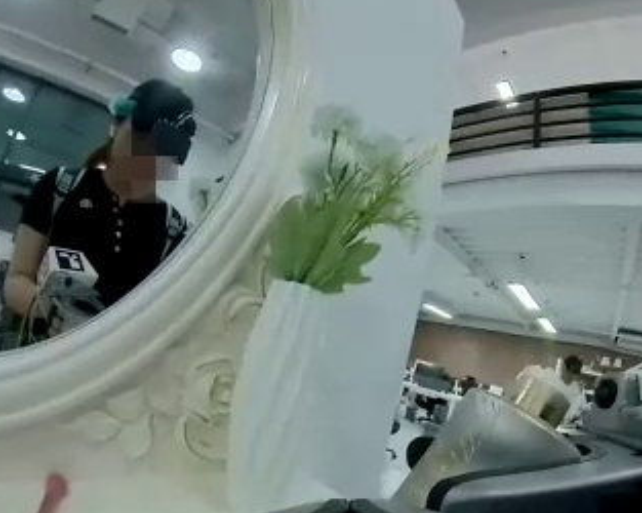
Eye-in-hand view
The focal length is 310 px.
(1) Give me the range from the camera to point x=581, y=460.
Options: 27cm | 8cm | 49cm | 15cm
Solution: 8cm
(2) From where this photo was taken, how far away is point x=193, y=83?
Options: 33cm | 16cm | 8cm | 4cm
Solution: 33cm
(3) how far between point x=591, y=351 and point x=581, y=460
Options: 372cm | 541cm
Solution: 541cm
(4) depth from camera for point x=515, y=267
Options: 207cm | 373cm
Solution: 373cm
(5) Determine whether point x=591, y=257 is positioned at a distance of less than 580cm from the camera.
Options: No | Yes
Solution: Yes
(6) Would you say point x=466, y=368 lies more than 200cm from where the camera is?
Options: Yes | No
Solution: Yes
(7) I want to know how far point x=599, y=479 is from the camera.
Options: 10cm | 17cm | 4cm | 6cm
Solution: 6cm
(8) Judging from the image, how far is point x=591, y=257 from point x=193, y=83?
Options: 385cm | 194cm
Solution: 385cm
